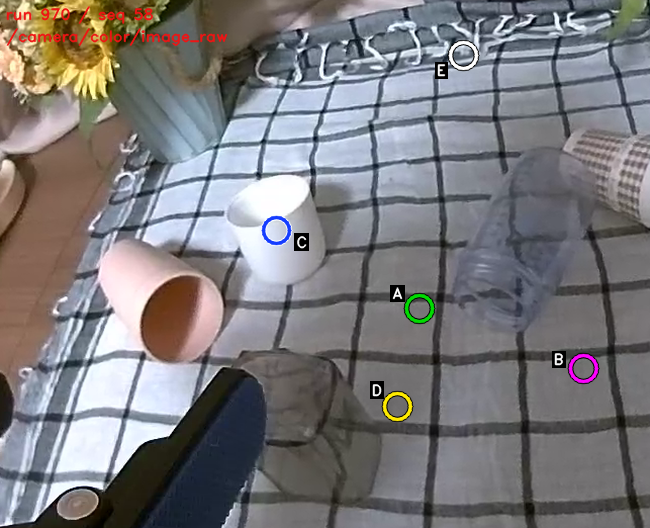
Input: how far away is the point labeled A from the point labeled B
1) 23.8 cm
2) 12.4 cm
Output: 2)
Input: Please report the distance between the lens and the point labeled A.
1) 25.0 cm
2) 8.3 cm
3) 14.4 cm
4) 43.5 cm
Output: 4)
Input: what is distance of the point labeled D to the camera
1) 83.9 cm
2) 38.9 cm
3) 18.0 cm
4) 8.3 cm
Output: 2)
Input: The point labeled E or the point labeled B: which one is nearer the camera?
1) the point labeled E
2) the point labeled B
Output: 2)
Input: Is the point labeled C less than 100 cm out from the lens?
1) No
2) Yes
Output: 2)
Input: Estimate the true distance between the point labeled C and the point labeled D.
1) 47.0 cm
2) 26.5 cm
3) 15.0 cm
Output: 3)
